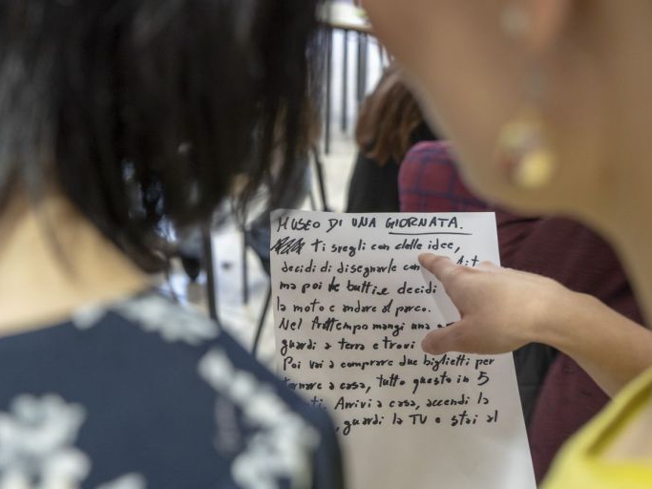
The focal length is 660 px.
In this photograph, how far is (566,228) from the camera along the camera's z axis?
2.56 feet

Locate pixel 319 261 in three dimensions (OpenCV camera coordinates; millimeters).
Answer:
(-7, 16, 653)

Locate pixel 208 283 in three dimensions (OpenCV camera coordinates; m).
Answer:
(-0.27, 0.09, 1.50)

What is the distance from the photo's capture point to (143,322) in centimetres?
34

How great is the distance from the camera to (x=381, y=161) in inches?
51.9

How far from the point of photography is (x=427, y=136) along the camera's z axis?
1296mm

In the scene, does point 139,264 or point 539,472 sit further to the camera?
point 539,472

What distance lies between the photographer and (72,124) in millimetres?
326

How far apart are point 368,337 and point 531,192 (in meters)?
0.42

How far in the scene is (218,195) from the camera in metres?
0.39

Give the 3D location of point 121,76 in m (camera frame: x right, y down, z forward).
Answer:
(-0.10, -0.08, 0.33)

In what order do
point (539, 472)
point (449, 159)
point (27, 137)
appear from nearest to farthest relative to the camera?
1. point (27, 137)
2. point (539, 472)
3. point (449, 159)

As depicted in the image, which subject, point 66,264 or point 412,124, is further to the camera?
point 412,124

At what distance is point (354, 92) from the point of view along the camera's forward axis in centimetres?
395

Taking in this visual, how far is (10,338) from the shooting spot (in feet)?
1.04

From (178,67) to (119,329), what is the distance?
13 cm

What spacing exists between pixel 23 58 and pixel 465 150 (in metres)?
0.21

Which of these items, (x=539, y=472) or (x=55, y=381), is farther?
(x=539, y=472)

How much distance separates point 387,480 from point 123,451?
1.34 feet

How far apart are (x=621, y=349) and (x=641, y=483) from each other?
0.32 m

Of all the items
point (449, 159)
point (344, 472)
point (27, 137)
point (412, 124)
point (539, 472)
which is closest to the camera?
point (27, 137)

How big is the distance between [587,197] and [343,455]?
0.21 m

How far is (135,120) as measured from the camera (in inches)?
13.4
